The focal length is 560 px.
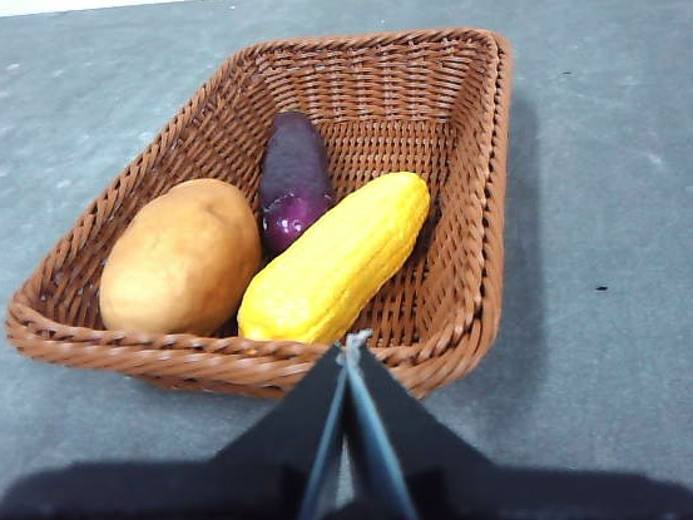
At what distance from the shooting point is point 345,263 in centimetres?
23.9

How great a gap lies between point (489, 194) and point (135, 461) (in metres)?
0.187

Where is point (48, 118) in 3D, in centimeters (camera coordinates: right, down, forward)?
(-27.0, -12.8, 51.5)

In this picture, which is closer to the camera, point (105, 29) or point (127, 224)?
point (127, 224)

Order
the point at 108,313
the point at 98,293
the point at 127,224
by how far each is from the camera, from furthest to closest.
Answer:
the point at 127,224 > the point at 98,293 > the point at 108,313

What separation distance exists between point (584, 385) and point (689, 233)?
11.7 centimetres

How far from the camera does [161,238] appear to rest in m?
0.237

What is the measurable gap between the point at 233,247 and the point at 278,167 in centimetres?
7.3

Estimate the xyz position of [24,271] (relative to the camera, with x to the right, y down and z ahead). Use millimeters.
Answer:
(-194, 7, 346)

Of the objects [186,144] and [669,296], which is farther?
[186,144]

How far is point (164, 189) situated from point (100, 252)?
2.32 inches

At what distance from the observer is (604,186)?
33.3 cm

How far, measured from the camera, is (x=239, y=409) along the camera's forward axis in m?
0.252

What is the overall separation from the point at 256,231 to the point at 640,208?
21.2 cm

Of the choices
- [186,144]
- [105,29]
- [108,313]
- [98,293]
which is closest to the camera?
[108,313]

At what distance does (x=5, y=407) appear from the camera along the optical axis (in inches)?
10.61

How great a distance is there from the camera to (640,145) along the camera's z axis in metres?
0.357

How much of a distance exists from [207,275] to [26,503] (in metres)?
0.186

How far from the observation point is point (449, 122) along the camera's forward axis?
1.274 feet

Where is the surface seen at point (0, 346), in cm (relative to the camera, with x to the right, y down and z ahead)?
(-18.1, 4.5, 30.1)

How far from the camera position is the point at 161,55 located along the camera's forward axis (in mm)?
598

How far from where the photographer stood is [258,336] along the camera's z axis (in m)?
0.222

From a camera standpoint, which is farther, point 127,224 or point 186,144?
point 186,144
